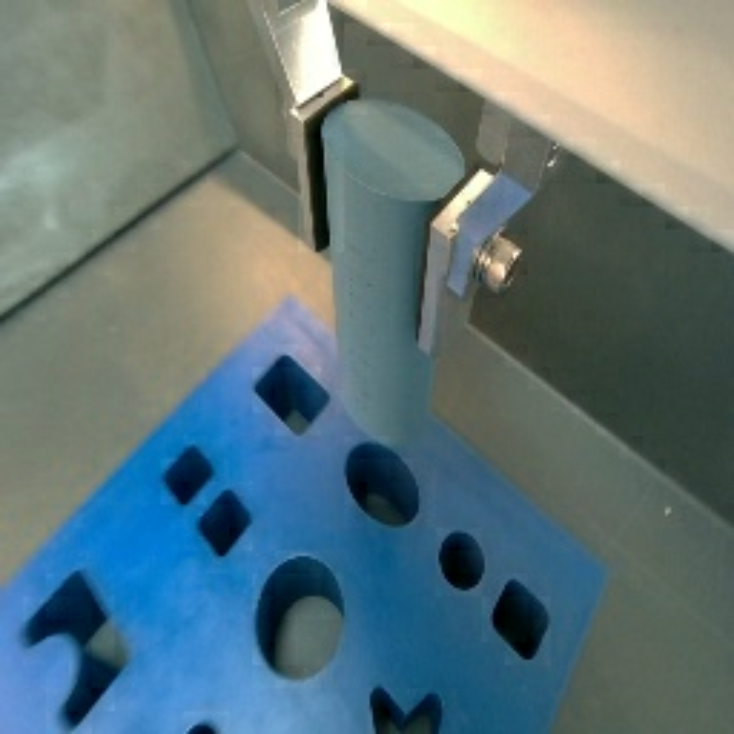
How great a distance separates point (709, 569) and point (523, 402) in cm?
13.0

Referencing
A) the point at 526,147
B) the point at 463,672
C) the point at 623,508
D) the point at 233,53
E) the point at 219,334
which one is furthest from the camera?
the point at 233,53

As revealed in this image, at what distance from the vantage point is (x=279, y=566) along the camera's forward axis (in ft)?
0.738

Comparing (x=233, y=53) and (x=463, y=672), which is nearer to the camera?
(x=463, y=672)

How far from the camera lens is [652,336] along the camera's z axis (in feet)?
0.864

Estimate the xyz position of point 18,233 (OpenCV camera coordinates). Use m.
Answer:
(-0.290, -0.085, 0.378)

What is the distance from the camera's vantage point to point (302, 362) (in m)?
0.284

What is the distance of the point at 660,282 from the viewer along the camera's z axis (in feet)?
0.808

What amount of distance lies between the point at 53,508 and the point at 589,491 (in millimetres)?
353

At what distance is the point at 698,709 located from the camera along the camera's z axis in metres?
0.234

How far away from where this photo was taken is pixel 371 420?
0.173m

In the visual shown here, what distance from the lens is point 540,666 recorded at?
0.657ft

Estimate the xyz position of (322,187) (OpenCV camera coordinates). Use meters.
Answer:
(-0.011, -0.042, 0.139)

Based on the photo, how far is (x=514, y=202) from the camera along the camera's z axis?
0.350 ft

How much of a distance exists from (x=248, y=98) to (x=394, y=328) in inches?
14.50

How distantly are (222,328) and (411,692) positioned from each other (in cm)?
25.1

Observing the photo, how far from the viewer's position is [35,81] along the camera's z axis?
1.271 ft

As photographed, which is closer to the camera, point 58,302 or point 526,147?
point 526,147

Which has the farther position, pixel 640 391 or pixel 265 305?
pixel 265 305

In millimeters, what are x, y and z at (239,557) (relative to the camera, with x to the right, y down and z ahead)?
(-61, 73, 226)

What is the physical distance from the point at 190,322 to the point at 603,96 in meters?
0.345

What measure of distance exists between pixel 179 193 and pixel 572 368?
0.380m

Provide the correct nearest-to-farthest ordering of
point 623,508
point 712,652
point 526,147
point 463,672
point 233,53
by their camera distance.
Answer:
point 526,147, point 463,672, point 712,652, point 623,508, point 233,53
